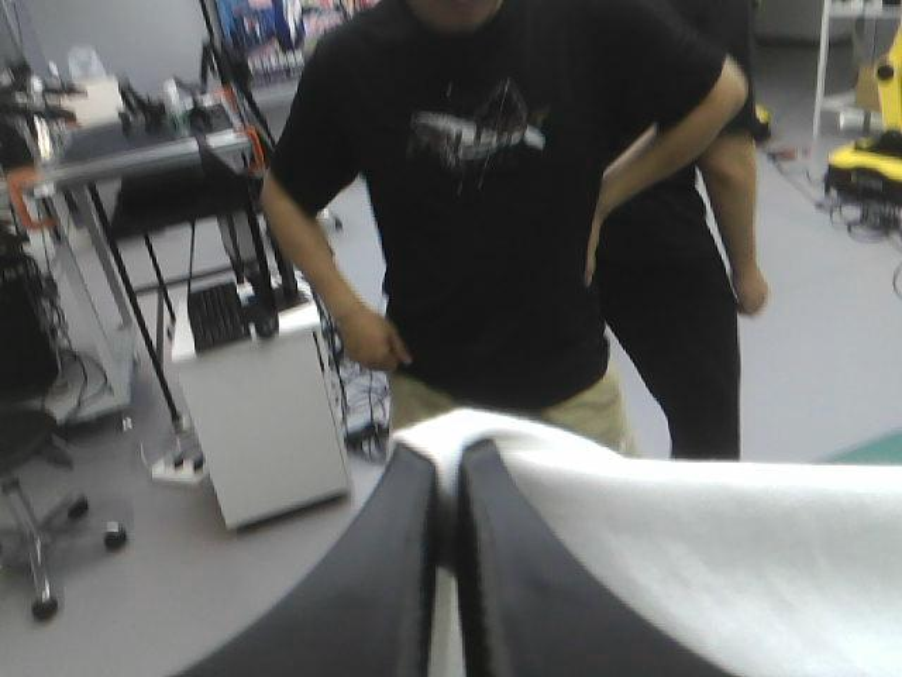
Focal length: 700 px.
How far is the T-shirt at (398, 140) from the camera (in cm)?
89.7
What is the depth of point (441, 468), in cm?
10.4
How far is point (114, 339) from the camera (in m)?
3.11
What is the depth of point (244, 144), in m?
2.35
